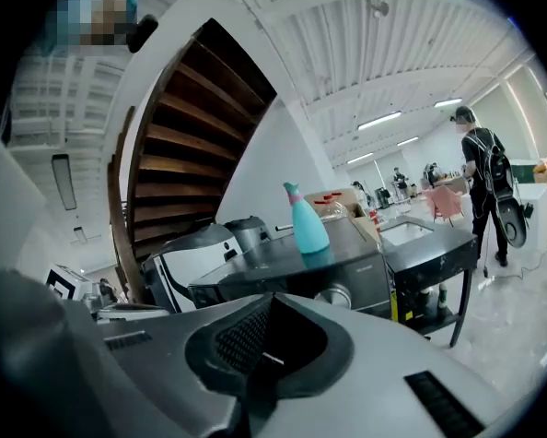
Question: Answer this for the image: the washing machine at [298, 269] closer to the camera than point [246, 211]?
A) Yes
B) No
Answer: A

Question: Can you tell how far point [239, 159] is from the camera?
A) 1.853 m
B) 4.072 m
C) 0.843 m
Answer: A

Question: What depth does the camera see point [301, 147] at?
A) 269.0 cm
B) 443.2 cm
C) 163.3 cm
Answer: C

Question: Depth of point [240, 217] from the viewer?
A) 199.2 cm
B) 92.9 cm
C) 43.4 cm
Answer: A

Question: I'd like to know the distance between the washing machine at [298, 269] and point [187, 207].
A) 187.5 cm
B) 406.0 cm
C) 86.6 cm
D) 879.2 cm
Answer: A

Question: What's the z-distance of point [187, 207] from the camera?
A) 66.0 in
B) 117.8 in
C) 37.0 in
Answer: A

